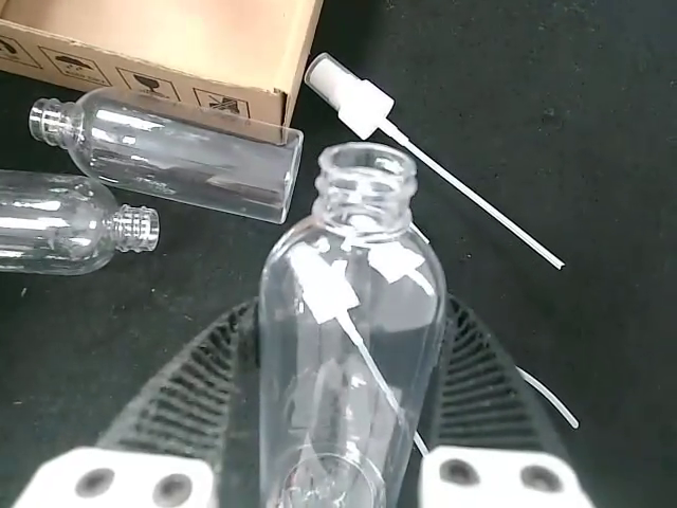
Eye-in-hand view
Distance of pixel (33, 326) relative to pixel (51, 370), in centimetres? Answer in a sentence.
Pixel (51, 370) and pixel (33, 326) sit about 2.1 cm from each other.

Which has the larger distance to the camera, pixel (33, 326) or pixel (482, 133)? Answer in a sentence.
From the camera's viewpoint, the farther of pixel (33, 326) and pixel (482, 133) is pixel (482, 133).

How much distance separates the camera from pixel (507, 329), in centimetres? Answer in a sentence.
Pixel (507, 329) lies at roughly 22.8 cm from the camera.

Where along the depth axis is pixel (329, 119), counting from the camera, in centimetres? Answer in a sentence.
From where the picture was taken, pixel (329, 119) is about 23.6 cm away.

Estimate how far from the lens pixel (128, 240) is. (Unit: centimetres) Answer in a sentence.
The scene depth at pixel (128, 240) is 19.4 cm.

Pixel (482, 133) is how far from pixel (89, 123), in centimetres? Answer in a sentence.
Measured in 3D, the distance from pixel (89, 123) to pixel (482, 133) is 18.0 cm.

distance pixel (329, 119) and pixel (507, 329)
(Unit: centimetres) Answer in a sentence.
Pixel (329, 119) and pixel (507, 329) sit about 13.2 cm from each other.

